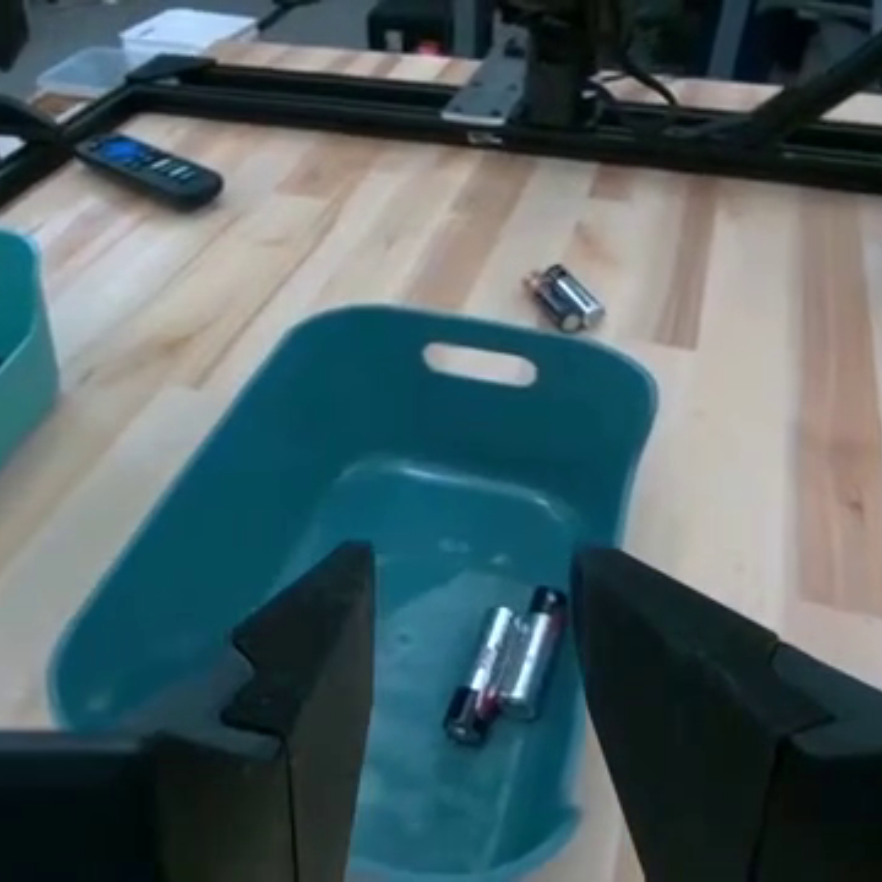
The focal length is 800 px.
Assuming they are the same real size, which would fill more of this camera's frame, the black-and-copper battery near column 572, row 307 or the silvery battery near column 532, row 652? The silvery battery
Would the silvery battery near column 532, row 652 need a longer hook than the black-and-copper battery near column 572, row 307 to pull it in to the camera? No
